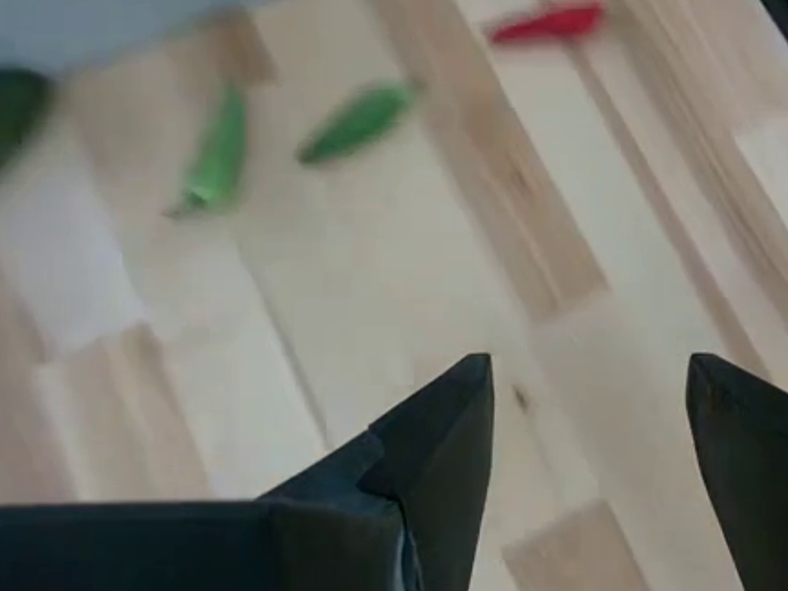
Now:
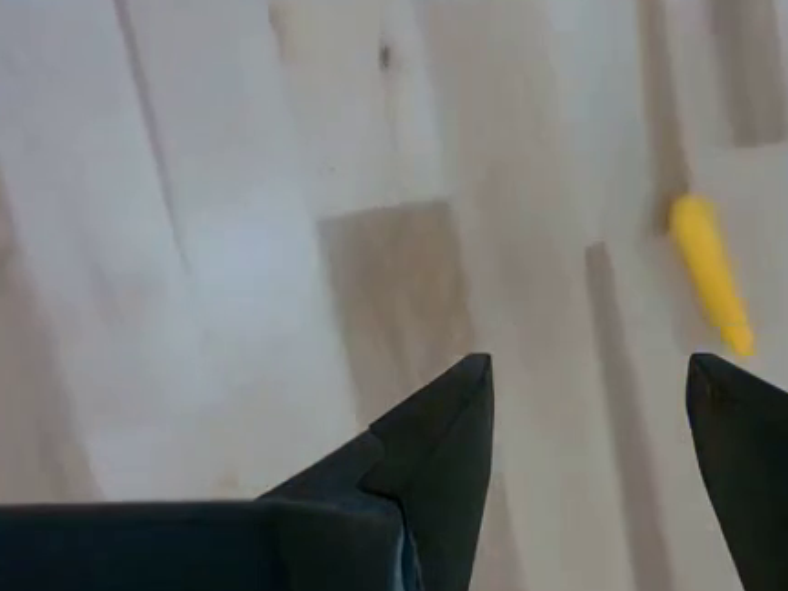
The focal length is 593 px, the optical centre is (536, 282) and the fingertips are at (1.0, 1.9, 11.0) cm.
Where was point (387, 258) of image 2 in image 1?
[569, 567]
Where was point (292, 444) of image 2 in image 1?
out of view
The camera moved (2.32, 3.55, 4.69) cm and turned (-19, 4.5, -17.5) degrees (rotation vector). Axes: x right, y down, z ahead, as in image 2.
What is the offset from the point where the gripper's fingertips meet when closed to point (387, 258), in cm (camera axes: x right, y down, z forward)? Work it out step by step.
In image 1: (569, 567)
Lens distortion: small
With the camera's turn undone = (569, 567) rotated by (19, -4.5, 17.5) degrees = (471, 345)
Shift in y = 345 - 258 = 87 px
Pixels from centre = 345 - 282 = 63 px
Depth = (focal length · move down - pixels from centre · move ahead) / shift = (593 · 3.55 - 63 · 4.69) / 87 = (2105.15 - 295.47) / 87 = 1809.68 / 87 = 20.8 cm
Right of the camera = (x - centre x) · depth / focal length = (387 - 536) · 20.8 / 593 = -5.2 cm
Down from the camera = (y - centre y) · depth / focal length = (258 - 282) · 20.8 / 593 = -0.8 cm
From the fingertips = (right, down, depth) - fingertips = (-5.2, -0.8, 20.8) - (1.0, 1.9, 11.0) = (-6.2, -2.7, 9.8) cm
Is that point where the fingertips would close? no
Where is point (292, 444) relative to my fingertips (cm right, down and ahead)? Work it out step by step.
In image 1: out of view, so can't triangulate
Estimated depth ≈ 20.5 cm
Right of the camera = (x - centre x) · depth / focal length = (292 - 536) · 20.5 / 593 = -8.4 cm
Down from the camera = (y - centre y) · depth / focal length = (444 - 282) · 20.5 / 593 = 5.6 cm
From the fingertips = (right, down, depth) - fingertips = (-8.4, 5.6, 20.5) - (1.0, 1.9, 11.0) = (-9.4, 3.7, 9.5) cm
Is that point where the fingertips would close? no
